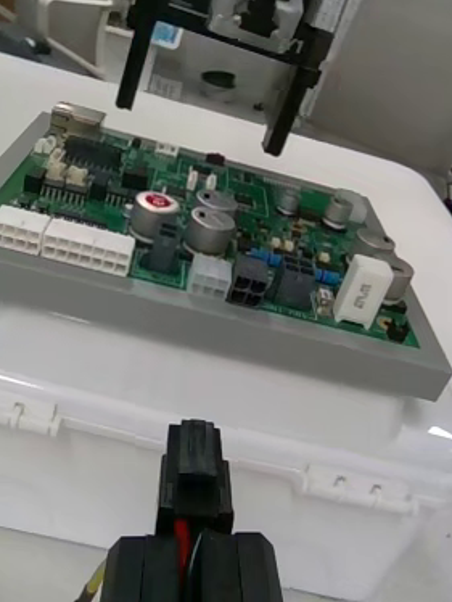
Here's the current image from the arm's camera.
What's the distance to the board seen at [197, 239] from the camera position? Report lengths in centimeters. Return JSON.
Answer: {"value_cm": 24.8}
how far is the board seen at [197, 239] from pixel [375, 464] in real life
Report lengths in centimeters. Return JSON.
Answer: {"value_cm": 11.3}
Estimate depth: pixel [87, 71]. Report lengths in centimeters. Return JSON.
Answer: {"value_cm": 170.7}
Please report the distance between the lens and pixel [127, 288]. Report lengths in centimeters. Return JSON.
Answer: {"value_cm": 21.9}
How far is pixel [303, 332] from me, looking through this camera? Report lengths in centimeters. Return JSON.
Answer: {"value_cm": 22.7}
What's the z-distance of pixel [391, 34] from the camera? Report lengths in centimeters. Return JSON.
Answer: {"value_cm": 178.3}
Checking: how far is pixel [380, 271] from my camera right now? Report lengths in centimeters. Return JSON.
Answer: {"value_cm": 23.1}
